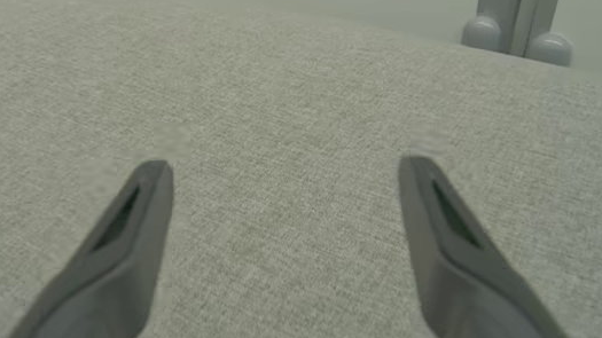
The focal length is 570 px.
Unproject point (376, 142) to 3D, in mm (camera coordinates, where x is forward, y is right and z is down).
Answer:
(233, 31, -11)

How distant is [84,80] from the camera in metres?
0.279

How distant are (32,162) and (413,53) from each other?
7.87 inches

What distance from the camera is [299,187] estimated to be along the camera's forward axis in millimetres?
212

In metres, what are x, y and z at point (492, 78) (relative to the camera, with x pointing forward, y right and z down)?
(0.282, 0.094, -0.045)

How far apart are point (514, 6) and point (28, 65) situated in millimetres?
477

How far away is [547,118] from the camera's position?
24.8 centimetres

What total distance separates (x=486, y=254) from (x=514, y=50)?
0.566 metres

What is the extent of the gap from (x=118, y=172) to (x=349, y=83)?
11.7 centimetres

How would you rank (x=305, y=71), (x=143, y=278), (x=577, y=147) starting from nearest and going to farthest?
(x=143, y=278) < (x=577, y=147) < (x=305, y=71)

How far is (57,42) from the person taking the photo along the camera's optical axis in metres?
0.313

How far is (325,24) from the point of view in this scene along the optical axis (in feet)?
1.129

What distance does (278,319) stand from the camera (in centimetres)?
16.9

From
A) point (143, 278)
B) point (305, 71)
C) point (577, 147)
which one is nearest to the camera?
point (143, 278)

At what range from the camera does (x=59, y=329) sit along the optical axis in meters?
0.072

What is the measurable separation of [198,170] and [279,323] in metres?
0.077

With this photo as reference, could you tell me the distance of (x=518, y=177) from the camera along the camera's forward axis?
8.50 inches

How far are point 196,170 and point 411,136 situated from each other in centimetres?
8.8

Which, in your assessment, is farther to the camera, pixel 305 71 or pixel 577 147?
pixel 305 71

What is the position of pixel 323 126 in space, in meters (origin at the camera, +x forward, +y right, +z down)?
(0.243, 0.010, -0.018)

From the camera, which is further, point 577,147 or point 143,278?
point 577,147

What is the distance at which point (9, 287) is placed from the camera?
181 mm
